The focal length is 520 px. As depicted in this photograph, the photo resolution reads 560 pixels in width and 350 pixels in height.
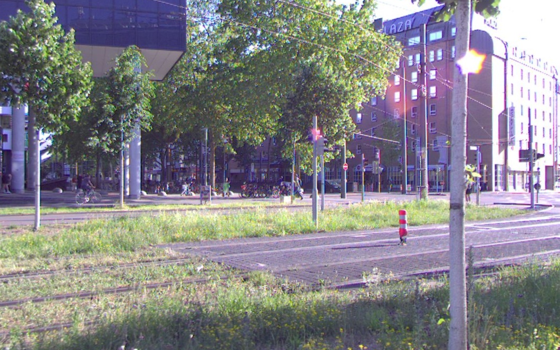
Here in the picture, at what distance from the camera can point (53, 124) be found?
13449 millimetres

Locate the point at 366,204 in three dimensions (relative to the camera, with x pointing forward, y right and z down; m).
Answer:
(25.14, 4.02, 1.31)

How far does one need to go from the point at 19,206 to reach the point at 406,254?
66.2 ft

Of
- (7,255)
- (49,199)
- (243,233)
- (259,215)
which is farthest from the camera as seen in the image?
(49,199)

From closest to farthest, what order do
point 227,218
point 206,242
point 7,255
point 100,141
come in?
point 7,255, point 206,242, point 227,218, point 100,141

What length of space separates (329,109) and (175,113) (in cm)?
3411

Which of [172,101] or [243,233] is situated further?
[172,101]

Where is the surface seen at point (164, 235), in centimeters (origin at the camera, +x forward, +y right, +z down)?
(1324, -298, 150)

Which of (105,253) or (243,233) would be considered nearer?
(105,253)

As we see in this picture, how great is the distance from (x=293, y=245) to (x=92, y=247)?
14.8 ft

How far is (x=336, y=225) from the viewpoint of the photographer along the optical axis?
1681cm

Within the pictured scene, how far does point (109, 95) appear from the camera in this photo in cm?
2534

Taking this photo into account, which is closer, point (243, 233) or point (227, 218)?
point (243, 233)

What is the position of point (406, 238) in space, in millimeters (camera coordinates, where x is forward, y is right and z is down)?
(13514, 3136, 1536)

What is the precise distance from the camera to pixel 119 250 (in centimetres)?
1085

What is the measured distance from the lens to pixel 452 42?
3.78 metres

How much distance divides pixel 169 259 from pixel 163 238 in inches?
116

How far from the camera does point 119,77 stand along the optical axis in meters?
26.4

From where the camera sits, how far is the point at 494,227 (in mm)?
16691

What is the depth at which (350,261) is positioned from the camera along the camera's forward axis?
389 inches

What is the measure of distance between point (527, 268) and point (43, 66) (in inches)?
454

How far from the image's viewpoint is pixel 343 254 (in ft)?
35.8

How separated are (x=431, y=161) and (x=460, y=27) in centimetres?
6928
